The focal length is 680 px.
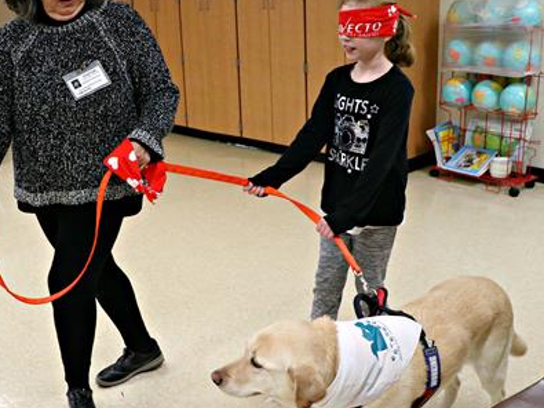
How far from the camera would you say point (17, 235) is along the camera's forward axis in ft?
14.2

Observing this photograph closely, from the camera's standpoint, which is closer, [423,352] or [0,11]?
[423,352]

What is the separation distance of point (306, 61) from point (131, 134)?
3871mm

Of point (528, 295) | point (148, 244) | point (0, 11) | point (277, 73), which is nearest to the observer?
point (528, 295)

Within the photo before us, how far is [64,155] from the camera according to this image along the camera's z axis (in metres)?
2.01

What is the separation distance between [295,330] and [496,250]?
8.20ft

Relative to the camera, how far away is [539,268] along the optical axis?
3.56 metres

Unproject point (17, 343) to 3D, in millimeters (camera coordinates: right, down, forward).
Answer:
(-1111, 609, 2919)

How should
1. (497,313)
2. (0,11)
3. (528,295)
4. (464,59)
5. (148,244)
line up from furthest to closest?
(0,11), (464,59), (148,244), (528,295), (497,313)

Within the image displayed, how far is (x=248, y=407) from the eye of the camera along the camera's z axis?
242 centimetres

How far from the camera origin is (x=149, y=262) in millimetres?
3811

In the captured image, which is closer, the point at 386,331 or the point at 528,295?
the point at 386,331

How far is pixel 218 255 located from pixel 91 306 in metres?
1.70

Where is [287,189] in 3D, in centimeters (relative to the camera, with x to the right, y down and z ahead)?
(11, -11, 519)

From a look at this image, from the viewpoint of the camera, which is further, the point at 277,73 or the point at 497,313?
the point at 277,73

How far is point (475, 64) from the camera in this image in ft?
16.1

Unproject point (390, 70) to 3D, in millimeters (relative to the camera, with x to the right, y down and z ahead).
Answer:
(362, -407, 2112)

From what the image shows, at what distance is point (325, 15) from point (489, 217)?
2.11m

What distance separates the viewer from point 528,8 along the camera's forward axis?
4.56m

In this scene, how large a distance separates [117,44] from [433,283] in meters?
2.08

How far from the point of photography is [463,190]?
4.95 meters

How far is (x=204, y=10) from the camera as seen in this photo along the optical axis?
6.45 metres

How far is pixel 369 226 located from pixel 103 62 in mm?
979
